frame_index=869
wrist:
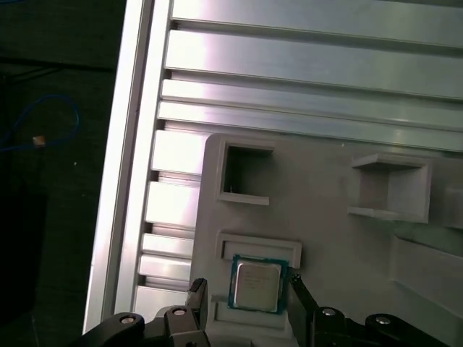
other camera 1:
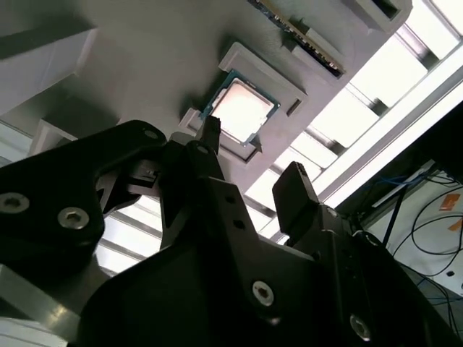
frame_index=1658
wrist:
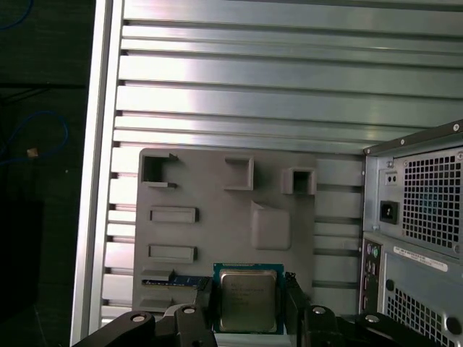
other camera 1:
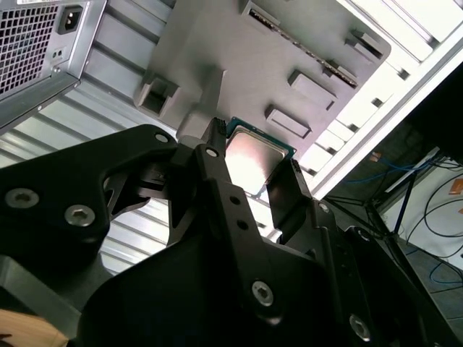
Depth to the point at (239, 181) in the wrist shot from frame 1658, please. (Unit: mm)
351
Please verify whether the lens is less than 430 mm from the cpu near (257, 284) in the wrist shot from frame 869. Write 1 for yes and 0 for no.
1
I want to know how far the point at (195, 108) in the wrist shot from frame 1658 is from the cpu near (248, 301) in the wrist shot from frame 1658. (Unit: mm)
272
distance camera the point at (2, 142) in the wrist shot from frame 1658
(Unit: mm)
1233
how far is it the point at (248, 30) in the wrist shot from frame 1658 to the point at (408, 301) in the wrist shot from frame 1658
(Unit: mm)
347
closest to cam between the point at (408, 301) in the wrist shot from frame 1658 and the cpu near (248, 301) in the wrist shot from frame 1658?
cpu near (248, 301) in the wrist shot from frame 1658
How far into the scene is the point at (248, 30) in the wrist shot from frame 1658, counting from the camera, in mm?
366
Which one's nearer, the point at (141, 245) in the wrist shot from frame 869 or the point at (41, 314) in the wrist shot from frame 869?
point at (141, 245) in the wrist shot from frame 869
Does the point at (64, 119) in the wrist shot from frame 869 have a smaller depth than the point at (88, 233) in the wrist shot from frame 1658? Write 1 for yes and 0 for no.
0
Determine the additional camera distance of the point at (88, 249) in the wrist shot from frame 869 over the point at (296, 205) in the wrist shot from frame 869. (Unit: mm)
871
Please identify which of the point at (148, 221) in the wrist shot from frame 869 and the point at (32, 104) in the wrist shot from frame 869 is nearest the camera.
point at (148, 221) in the wrist shot from frame 869
